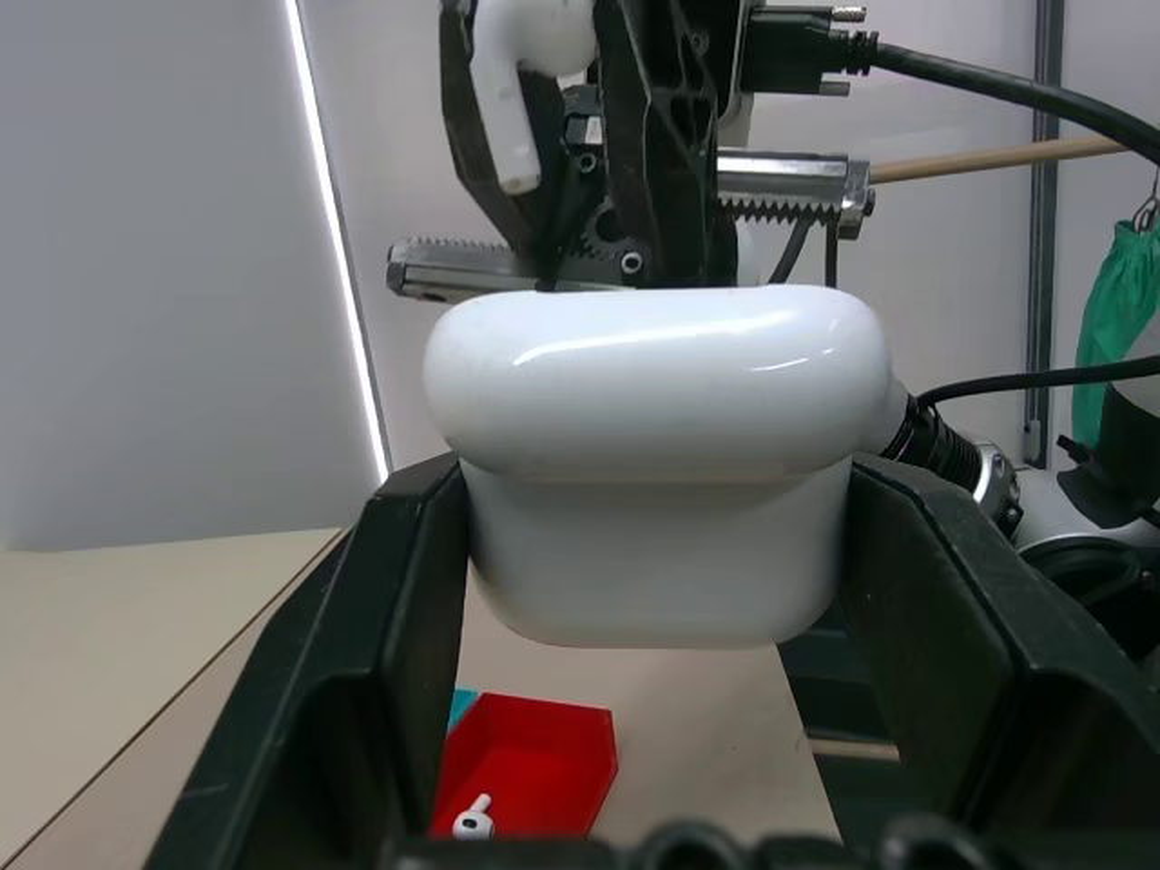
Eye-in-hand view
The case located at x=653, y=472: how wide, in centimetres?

I'd say 4.8 centimetres.

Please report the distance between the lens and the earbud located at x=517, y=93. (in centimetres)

It's 11.8 centimetres away.

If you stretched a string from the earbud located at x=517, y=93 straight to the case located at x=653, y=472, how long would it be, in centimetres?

Somewhere around 7.5 centimetres.

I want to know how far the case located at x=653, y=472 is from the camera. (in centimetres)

The depth is 7.9 centimetres.

